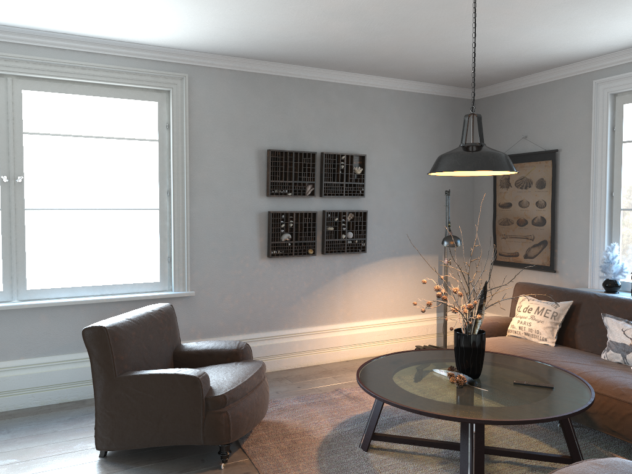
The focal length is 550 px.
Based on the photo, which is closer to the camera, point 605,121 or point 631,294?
point 631,294

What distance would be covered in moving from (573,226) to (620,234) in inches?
16.5

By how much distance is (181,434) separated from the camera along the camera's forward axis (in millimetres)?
3049

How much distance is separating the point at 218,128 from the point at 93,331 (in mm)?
2134

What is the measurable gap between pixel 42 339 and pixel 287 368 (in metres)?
2.05

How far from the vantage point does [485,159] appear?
9.50 ft

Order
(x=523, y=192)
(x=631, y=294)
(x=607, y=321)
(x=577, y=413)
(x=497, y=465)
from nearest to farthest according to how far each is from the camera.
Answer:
(x=577, y=413) → (x=497, y=465) → (x=607, y=321) → (x=631, y=294) → (x=523, y=192)

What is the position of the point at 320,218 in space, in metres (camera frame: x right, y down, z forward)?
(0.04, -0.14, 5.13)

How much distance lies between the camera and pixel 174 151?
4.46 meters

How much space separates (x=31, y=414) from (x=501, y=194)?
15.1 feet

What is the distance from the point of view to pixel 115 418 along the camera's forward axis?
3139mm

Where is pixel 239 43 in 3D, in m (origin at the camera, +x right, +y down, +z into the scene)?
(-0.59, -1.47, 4.23)

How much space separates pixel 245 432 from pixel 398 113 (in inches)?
139

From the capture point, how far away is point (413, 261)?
18.6ft

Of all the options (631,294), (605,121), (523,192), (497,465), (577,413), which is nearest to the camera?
(577,413)

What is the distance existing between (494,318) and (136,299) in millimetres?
2939

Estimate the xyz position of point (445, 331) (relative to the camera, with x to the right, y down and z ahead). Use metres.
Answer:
(1.15, 0.87, 4.87)

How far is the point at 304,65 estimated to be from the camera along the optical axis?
4.86 meters

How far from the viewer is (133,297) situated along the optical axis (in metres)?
4.31

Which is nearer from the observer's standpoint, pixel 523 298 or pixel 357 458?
pixel 357 458

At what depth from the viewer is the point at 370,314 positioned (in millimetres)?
5438

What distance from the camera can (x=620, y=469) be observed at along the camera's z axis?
84.6 inches
